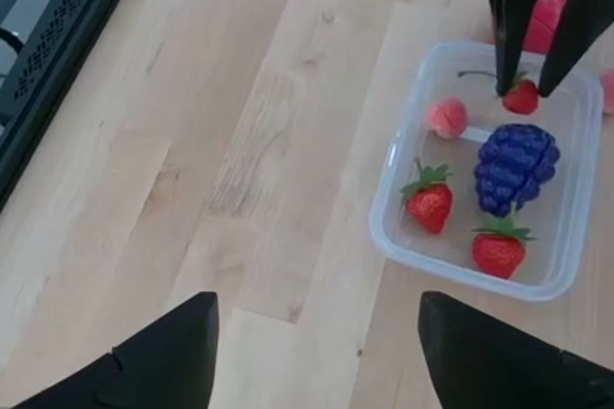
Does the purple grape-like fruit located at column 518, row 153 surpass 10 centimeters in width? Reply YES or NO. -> NO
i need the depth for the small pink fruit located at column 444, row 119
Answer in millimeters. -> 342 millimeters
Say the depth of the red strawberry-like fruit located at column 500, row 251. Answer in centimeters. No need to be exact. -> 30 centimeters
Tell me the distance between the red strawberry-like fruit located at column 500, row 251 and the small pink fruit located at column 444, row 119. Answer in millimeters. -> 107 millimeters
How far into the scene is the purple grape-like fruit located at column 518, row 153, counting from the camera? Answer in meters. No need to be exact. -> 0.31 meters
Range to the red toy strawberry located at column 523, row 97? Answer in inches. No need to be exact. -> 12 inches
